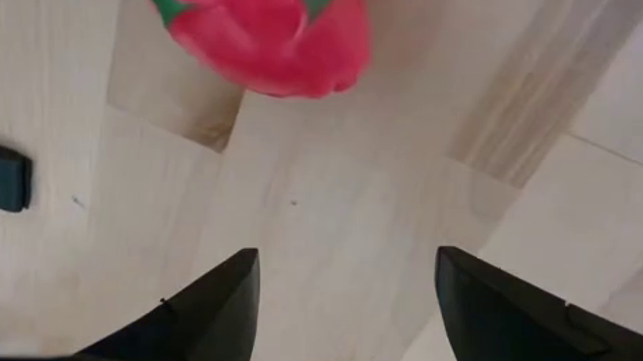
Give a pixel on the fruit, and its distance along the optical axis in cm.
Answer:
(255,3), 9.1 cm

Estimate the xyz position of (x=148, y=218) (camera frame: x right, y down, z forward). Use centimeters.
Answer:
(-6.9, 1.5, 17.2)

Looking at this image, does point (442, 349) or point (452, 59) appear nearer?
point (452, 59)

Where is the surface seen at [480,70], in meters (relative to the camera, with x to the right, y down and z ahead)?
(0.046, -0.032, 0.130)

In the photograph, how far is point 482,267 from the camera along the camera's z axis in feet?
0.303

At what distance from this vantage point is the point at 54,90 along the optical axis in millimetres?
156

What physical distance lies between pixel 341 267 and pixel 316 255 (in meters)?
0.010

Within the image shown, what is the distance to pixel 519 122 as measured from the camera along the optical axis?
0.134 metres

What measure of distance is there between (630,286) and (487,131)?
7.5cm

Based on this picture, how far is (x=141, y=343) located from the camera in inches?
2.34

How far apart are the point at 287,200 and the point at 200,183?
0.033 m

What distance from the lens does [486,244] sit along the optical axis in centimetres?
15.3

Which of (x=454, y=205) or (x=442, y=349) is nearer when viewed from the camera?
(x=454, y=205)

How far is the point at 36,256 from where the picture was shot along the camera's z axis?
0.192m

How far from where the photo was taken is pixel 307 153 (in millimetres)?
150

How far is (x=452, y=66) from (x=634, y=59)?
4.7cm

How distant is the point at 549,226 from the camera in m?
0.147
